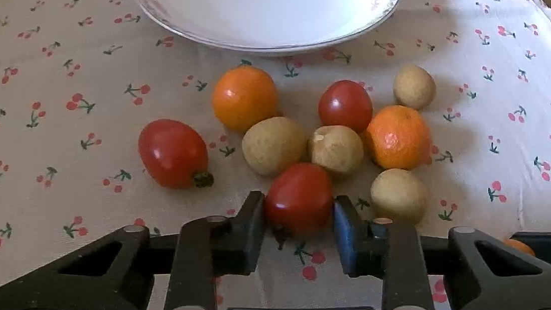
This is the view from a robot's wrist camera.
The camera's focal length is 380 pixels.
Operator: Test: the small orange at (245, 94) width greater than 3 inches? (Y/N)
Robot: N
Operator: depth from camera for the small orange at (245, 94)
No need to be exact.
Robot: Around 7 inches
